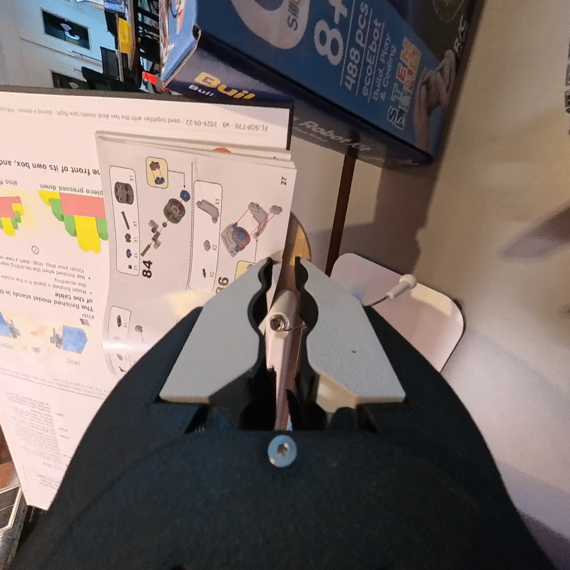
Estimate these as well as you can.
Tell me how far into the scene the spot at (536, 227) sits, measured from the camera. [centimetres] 17.6 centimetres
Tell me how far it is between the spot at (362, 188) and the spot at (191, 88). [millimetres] 222 millimetres
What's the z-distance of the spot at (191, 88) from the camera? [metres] 0.129 metres
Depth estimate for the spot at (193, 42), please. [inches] 3.8 inches
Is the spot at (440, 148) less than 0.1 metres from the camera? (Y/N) N
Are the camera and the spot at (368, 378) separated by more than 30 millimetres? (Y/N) Y
